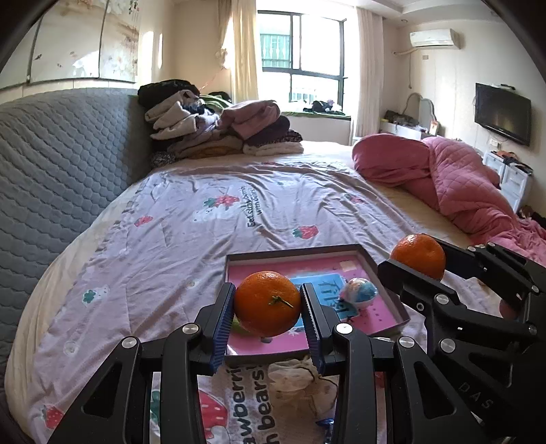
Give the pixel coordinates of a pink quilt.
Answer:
(454,177)

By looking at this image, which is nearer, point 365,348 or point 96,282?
point 365,348

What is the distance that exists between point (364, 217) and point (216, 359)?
0.63m

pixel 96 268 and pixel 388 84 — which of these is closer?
pixel 96 268

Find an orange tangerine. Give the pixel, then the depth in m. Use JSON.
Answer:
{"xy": [267, 303], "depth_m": 0.103}

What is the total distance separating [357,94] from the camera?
2.38 m

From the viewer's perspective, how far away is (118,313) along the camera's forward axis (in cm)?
30.9

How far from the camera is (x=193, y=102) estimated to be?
1174 mm

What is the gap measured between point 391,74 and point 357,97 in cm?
85.7

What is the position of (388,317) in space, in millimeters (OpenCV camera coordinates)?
(212, 149, 313)

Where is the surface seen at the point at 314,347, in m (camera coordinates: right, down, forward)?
(0.019, 0.048, 0.079)

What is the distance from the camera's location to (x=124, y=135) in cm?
86.6

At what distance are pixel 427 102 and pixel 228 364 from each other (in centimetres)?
359.9

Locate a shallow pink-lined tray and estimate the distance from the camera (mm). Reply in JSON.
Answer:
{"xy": [361, 255], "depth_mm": 453}

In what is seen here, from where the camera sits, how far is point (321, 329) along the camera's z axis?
80 mm

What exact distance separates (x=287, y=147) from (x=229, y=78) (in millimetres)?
1794

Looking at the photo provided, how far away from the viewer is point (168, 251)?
1.547ft

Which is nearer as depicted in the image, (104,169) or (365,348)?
(365,348)

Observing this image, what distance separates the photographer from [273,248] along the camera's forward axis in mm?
503

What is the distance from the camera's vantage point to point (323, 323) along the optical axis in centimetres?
8.4
